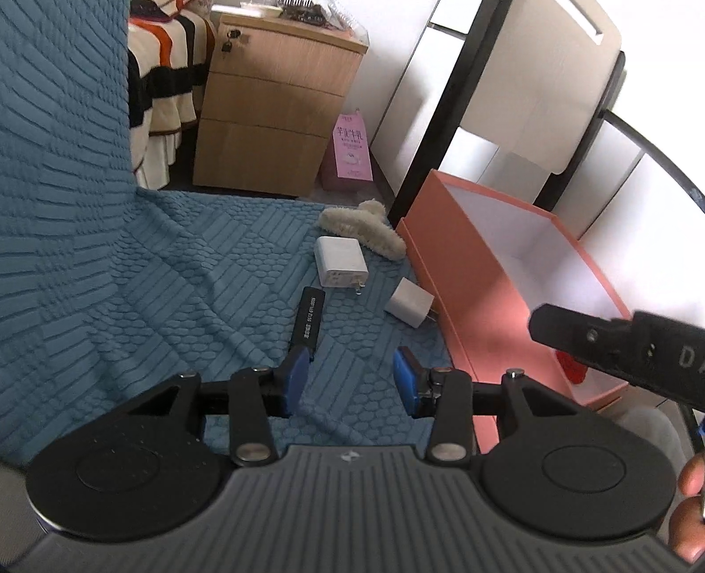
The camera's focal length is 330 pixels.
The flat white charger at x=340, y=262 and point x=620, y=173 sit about 0.542 m from each other.
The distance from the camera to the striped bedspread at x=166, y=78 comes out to 0.504 m.
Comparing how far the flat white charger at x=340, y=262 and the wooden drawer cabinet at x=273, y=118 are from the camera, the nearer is the flat white charger.
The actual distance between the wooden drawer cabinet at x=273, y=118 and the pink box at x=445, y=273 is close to 0.768 m.
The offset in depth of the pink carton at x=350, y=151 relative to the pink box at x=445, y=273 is 0.866 m.
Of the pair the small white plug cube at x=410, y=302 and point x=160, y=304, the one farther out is the small white plug cube at x=410, y=302.
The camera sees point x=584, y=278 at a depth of 0.473 m.
